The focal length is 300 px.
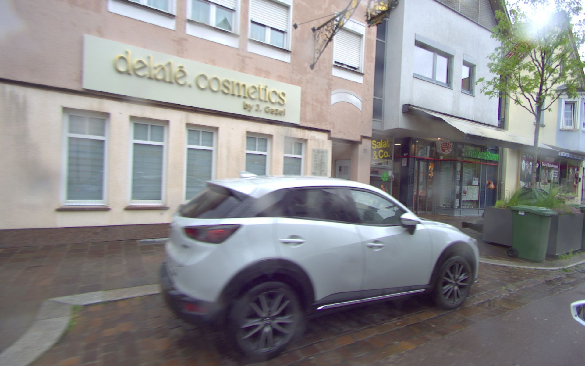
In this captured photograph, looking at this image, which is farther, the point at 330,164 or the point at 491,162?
the point at 491,162

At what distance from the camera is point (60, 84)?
560 cm

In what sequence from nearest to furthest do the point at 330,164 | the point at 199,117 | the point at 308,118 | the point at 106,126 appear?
the point at 106,126 → the point at 199,117 → the point at 308,118 → the point at 330,164

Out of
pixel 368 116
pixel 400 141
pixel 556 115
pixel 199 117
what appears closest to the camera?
pixel 199 117

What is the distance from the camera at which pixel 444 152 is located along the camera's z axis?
502 inches

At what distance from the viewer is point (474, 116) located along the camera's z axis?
486 inches

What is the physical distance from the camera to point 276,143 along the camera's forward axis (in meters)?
8.13

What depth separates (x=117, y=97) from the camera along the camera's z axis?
243 inches

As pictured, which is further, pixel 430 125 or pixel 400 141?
pixel 400 141

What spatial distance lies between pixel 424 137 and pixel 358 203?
10409 millimetres

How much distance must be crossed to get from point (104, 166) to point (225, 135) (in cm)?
263

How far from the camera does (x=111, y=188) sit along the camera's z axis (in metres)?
6.15

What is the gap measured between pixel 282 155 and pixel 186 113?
109 inches

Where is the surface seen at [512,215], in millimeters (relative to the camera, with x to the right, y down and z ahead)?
(4578, 612, 6311)

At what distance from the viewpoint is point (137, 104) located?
634 centimetres

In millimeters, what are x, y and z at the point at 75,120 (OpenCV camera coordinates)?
(-4374, -1240, 5981)

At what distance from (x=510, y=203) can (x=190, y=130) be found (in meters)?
7.29

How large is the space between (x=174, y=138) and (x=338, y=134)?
15.8 feet

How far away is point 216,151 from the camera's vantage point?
24.0 feet

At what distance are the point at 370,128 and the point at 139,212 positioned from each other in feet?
24.0

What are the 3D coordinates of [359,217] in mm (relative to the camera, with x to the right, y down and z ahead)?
(693, 330, 3202)

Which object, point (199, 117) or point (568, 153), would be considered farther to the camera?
point (568, 153)

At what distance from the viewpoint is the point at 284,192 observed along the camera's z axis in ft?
9.28
